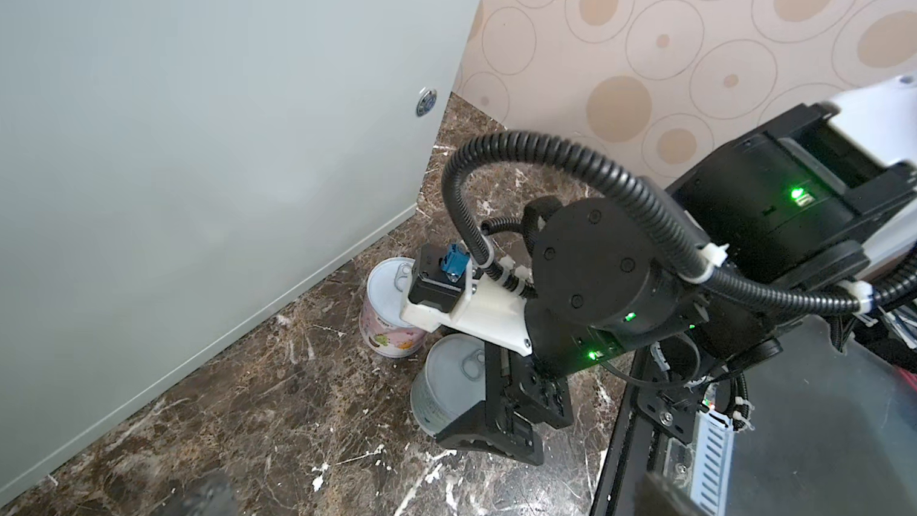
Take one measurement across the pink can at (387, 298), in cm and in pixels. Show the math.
True size ~ 9.0 cm
Edge pixels: (381, 262), (397, 357)
Size in pixels = sqrt((397 - 381)**2 + (357 - 262)**2) = 96 px
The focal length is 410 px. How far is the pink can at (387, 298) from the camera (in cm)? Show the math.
Distance = focal length * true size / size in pixels = 410 * 9.0 / 96 = 38.4 cm
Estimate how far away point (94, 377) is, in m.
0.266
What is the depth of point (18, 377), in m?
0.221
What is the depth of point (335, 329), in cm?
41.5
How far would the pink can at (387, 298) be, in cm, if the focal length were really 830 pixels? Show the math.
Distance = focal length * true size / size in pixels = 830 * 9.0 / 96 = 77.8 cm
